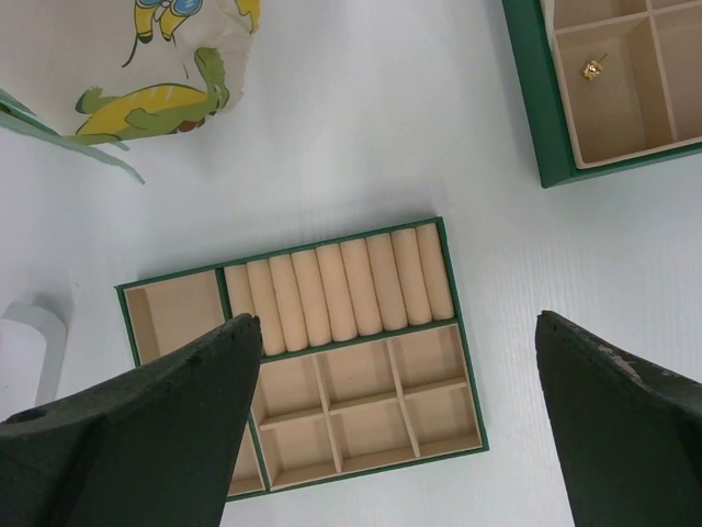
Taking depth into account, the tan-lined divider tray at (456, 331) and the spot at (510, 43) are 0.19 metres apart.
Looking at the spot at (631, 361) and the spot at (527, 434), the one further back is the spot at (527, 434).
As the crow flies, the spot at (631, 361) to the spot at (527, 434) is 0.25 metres.
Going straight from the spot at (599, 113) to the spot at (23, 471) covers 0.34 metres.
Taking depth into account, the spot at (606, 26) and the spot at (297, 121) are 0.20 metres apart.
